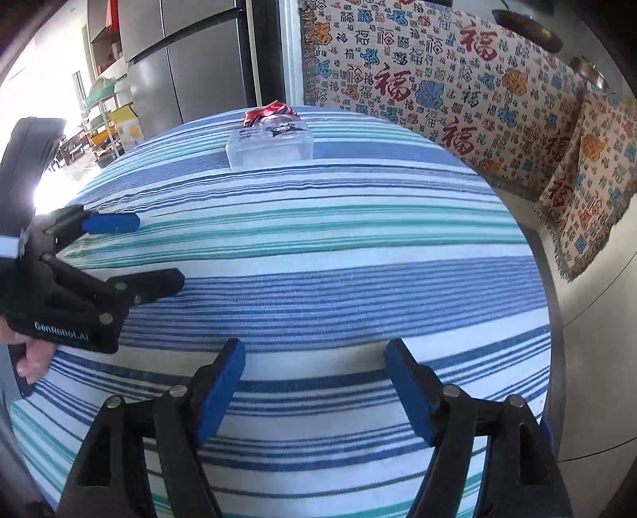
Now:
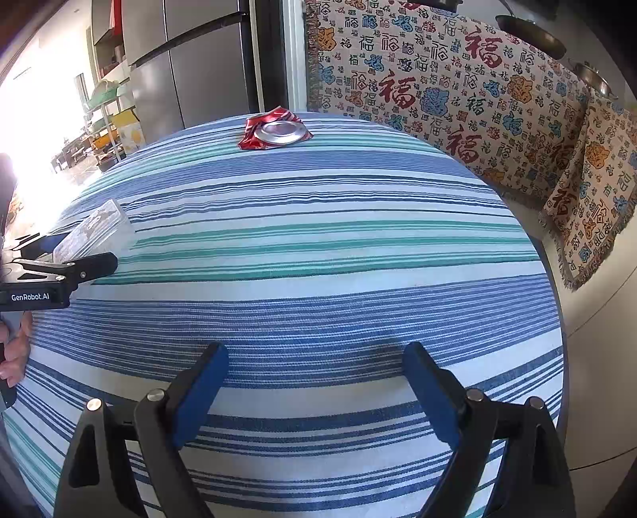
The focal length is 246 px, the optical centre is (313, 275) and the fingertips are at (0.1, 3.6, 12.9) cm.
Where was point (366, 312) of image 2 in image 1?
[354, 285]
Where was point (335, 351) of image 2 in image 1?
[326, 319]
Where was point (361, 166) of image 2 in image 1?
[354, 156]
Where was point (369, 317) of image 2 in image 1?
[357, 289]
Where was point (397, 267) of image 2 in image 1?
[384, 245]
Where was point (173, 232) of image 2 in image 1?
[176, 218]
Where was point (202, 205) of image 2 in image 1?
[204, 193]
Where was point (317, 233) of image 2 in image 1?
[310, 216]
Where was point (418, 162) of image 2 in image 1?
[409, 152]
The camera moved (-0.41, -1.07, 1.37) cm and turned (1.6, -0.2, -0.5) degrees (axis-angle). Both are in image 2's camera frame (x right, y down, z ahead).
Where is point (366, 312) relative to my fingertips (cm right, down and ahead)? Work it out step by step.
Match in image 1: (354, 285)
Lens distortion: small
Corrected for the turn = (354, 285) rotated by (-1.6, 0.2, 0.5) degrees = (355, 292)
Shift in y = 292 - 312 = -20 px
Pixels from centre = 292 - 275 = 17 px
Depth = (focal length * move down - pixels from centre * move ahead) / shift = (246 * (-1.07) - 17 * 1.37) / (-20) = (-263.22 - 23.29) / (-20) = -286.51 / (-20) = 14.3 cm
Right of the camera = (x - centre x) * depth / focal length = (366 - 313) * 14.3 / 246 = 3.1 cm
Down from the camera = (y - centre y) * depth / focal length = (312 - 275) * 14.3 / 246 = 2.2 cm
Offset = (right, down, depth) - fingertips = (3.1, 2.2, 14.3) - (0.1, 3.6, 12.9) = (3.0, -1.4, 1.4) cm
Is that point where the fingertips would close? no
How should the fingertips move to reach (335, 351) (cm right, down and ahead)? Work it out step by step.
Match in image 1: (326, 319)
Lens distortion: too large to triangulate
Depth: about 12.2 cm
Right of the camera = (x - centre x) * depth / focal length = (335 - 313) * 12.2 / 246 = 1.1 cm
Down from the camera = (y - centre y) * depth / focal length = (351 - 275) * 12.2 / 246 = 3.8 cm
Offset = (right, down, depth) - fingertips = (1.1, 3.8, 12.2) - (0.1, 3.6, 12.9) = (1.0, 0.2, -0.7) cm
Is that point where the fingertips would close? yes
